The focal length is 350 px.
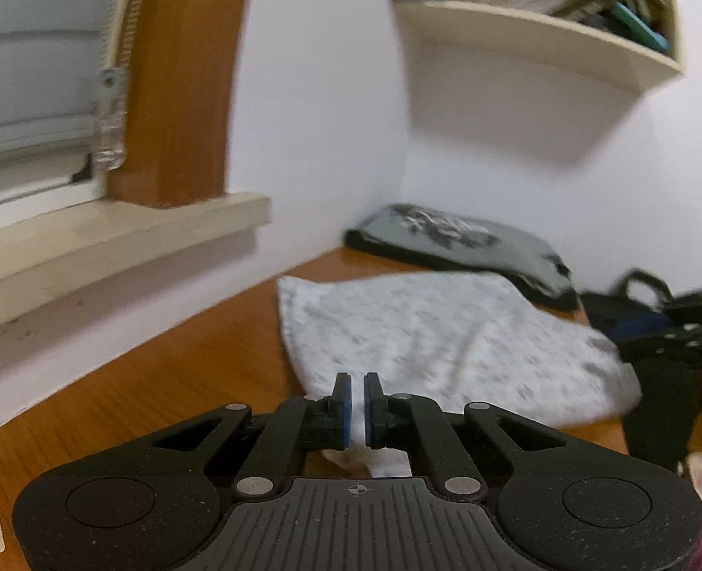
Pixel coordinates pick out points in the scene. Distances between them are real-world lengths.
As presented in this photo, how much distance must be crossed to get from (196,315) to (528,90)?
75.6cm

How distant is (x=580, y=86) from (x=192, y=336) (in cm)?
83.7

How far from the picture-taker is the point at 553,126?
0.621m

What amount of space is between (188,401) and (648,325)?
378 mm

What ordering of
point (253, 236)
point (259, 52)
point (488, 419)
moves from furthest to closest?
point (253, 236) > point (259, 52) > point (488, 419)

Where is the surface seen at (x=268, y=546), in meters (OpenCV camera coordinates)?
(-0.013, 0.041, 0.044)

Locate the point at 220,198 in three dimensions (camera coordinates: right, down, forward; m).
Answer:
(-0.120, -0.080, 0.306)

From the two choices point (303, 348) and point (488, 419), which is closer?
point (488, 419)

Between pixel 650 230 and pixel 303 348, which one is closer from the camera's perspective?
pixel 303 348

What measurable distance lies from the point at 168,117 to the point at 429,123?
0.639 metres

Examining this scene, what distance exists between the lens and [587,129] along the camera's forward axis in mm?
588

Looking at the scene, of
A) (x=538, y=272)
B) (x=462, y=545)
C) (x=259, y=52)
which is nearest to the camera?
(x=462, y=545)

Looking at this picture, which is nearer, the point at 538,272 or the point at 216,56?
the point at 216,56

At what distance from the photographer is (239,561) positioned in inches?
1.58

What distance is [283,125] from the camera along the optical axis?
1.222 feet

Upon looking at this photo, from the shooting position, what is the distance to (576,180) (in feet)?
2.099

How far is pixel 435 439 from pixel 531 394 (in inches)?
6.67

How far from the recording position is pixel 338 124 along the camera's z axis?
0.474m

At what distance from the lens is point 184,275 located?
0.308 m

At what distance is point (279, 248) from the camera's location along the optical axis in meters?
0.437

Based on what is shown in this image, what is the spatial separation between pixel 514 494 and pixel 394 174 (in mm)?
720

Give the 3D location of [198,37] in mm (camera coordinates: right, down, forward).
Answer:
(-123, -199, 214)

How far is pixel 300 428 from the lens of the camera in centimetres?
8.2
